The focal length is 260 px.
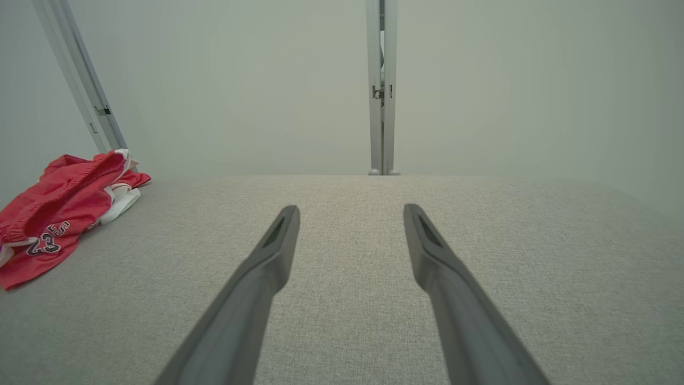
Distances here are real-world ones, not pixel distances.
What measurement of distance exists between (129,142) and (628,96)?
5.389 ft

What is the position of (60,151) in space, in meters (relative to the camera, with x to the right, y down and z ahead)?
(-0.870, -0.124, 0.773)

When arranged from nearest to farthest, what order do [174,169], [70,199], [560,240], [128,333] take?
[128,333]
[560,240]
[70,199]
[174,169]

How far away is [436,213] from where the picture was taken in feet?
1.235

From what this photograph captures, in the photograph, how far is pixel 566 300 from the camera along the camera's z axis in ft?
0.784

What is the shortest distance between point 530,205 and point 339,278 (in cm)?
31.0

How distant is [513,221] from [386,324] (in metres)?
0.238

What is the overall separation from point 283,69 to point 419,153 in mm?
497

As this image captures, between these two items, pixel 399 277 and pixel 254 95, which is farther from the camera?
pixel 254 95

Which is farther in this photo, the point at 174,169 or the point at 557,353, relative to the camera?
the point at 174,169

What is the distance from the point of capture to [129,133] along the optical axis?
3.307ft

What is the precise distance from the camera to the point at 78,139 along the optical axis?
0.825 metres

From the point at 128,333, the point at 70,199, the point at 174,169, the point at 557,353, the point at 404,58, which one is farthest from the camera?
the point at 174,169

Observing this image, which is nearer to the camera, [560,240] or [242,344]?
[242,344]

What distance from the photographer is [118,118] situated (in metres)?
0.986

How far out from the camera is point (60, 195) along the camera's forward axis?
1.211ft

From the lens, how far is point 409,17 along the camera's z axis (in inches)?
26.73

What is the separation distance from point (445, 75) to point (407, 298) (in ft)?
2.199

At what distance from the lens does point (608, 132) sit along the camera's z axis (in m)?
0.701

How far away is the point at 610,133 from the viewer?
2.299 feet

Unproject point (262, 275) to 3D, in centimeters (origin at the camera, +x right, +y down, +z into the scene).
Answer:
(-2.4, 2.5, 7.8)

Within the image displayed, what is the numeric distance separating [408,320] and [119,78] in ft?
3.938

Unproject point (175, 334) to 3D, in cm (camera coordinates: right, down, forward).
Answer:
(-15.7, 13.5, 24.3)
